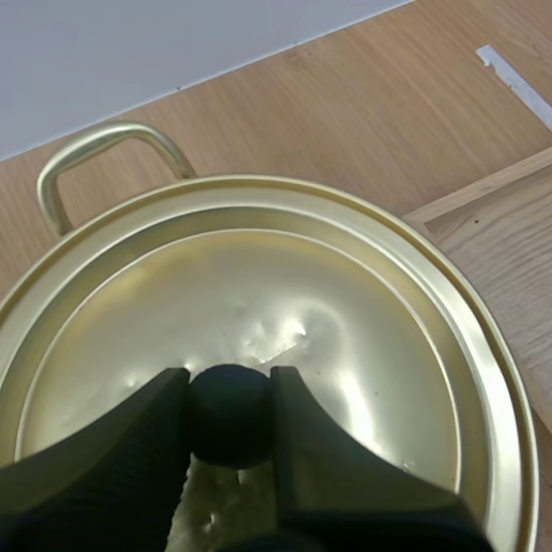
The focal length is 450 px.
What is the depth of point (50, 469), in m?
0.07
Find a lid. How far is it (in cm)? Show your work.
Location: (261, 273)
Edges: (2, 303), (509, 357)
Apparent size = √((509 - 2)² + (357 - 303)²) = 510 px
Physical size ≈ 16.0 cm
Distance = focal length × physical size / apparent size = 450 × 16.0 / 510 = 14.1 cm
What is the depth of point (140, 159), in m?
0.26
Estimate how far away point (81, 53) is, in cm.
27.7
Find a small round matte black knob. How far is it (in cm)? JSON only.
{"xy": [230, 411], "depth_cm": 11.2}
